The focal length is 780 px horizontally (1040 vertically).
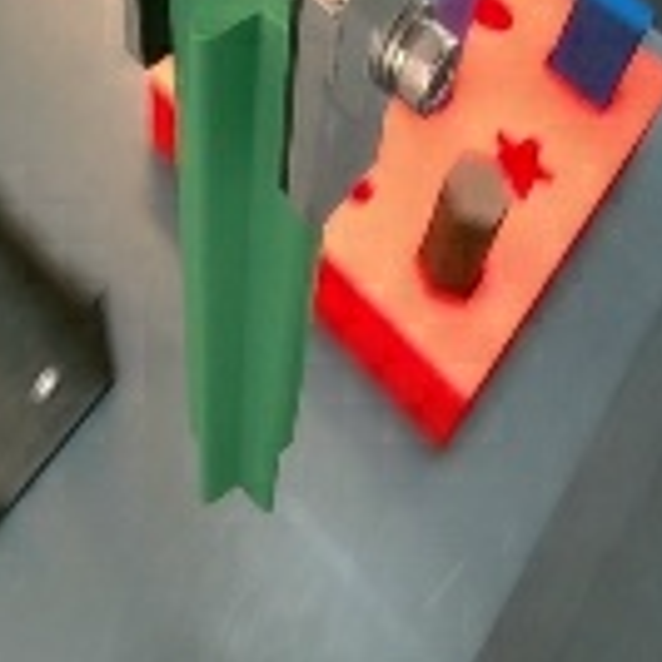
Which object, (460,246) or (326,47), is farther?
(460,246)

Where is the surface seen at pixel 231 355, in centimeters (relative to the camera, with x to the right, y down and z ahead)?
(-2.5, 0.5, 19.3)

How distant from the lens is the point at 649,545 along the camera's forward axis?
1.280 ft

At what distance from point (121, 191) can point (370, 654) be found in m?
0.247

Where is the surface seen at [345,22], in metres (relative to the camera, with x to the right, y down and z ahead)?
(0.002, -0.031, 0.104)

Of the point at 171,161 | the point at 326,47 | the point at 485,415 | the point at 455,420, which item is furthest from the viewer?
the point at 171,161

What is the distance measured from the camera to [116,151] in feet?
1.578

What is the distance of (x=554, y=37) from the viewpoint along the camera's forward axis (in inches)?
19.76

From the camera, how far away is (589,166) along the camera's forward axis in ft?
1.529

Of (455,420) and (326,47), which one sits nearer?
(326,47)

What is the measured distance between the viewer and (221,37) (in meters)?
0.125

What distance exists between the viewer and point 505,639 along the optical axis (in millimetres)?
395

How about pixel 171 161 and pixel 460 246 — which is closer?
pixel 460 246

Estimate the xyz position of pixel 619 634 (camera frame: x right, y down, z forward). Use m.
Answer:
(0.123, 0.098, 0.368)

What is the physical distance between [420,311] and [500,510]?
3.62 inches

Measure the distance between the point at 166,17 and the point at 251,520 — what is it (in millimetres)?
292

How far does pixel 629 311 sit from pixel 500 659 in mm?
191

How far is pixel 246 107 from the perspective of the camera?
0.140 meters

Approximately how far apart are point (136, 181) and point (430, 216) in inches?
7.34

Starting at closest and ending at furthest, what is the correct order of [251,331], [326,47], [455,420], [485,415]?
[326,47]
[251,331]
[455,420]
[485,415]

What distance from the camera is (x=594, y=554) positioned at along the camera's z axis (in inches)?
15.83

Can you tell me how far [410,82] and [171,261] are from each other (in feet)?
1.201

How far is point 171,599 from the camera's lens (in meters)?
0.389
